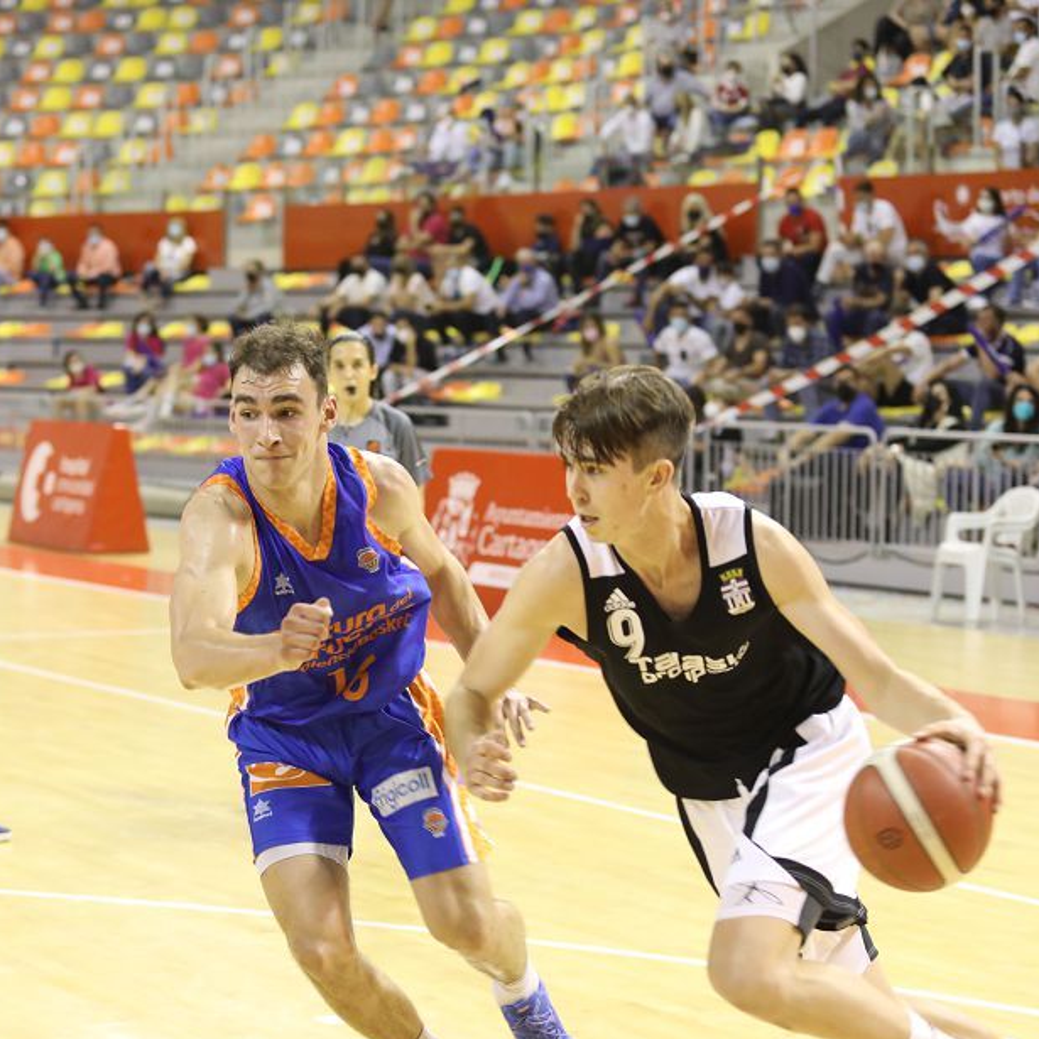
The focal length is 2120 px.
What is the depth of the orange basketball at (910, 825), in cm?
390.6
